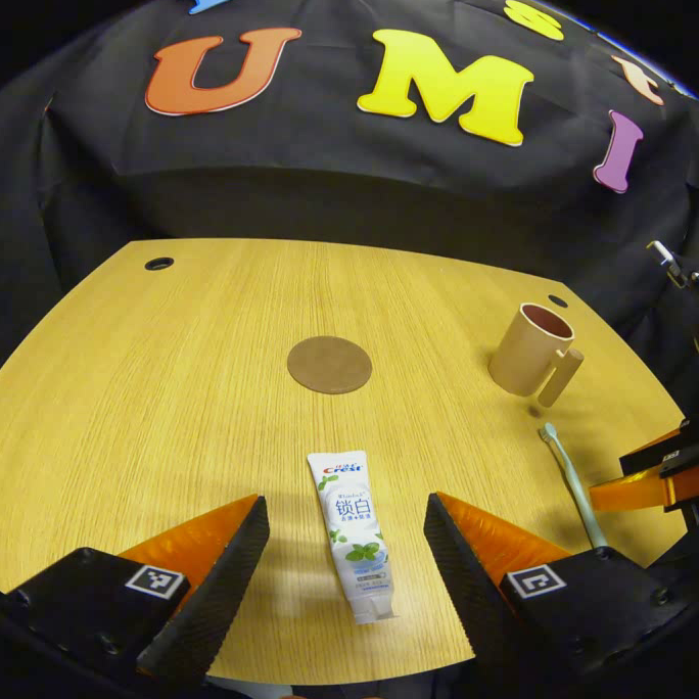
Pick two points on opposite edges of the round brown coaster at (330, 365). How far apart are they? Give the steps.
Physical span ≈ 9.0 cm
Edge pixels: (288, 355), (370, 375)
Apparent span = √((370 - 288)² + (375 - 355)²) = 84 px
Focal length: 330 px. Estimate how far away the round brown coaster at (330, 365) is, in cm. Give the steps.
Depth = focal length × physical span / apparent span = 330 × 9.0 / 84 = 35.4 cm
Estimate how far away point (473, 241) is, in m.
0.61
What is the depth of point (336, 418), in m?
0.29
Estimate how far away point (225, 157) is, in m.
0.41
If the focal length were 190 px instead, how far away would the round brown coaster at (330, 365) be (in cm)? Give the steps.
Depth = focal length × physical span / apparent span = 190 × 9.0 / 84 = 20.4 cm
